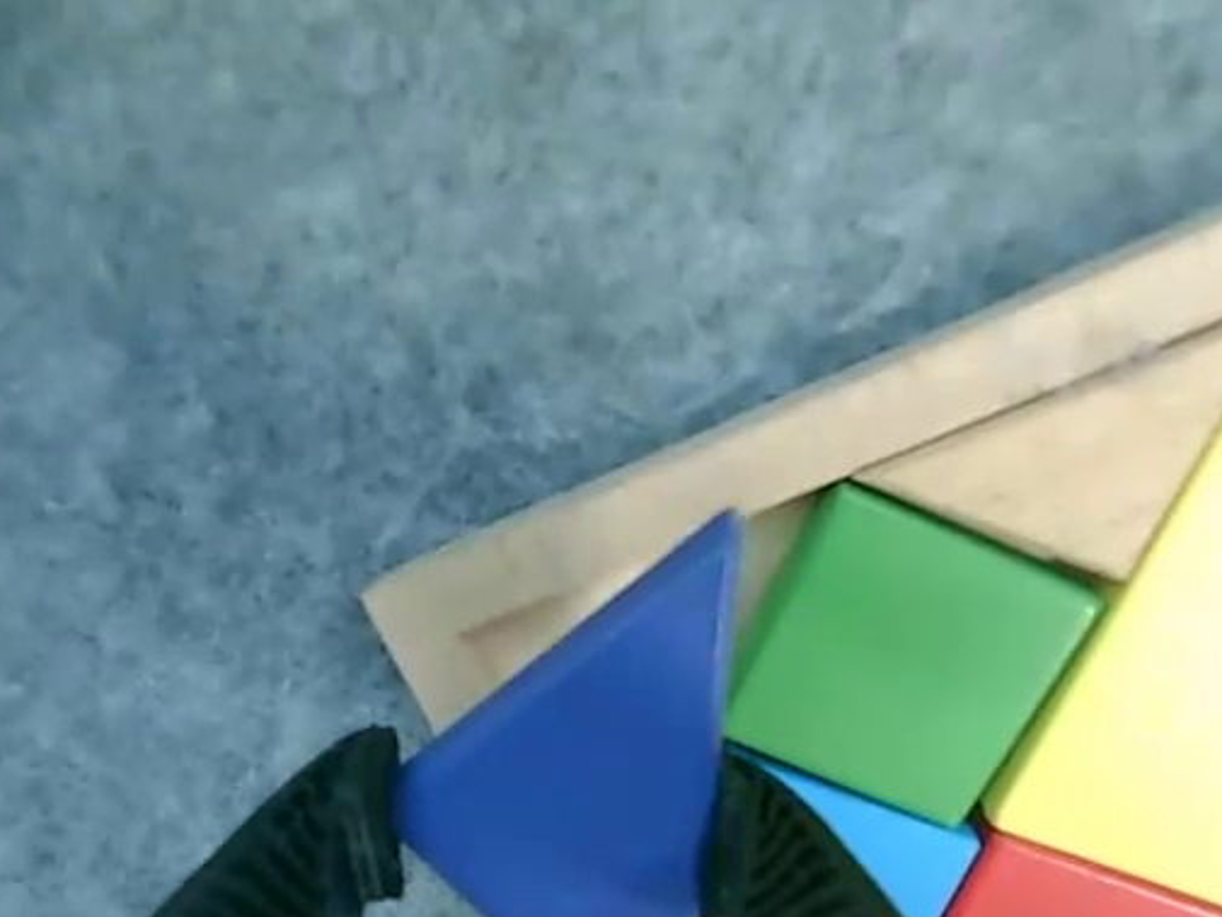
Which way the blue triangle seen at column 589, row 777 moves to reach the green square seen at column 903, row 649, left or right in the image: right.
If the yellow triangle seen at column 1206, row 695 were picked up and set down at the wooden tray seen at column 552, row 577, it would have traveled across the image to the left.
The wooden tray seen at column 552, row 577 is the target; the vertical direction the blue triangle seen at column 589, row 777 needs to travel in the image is up.
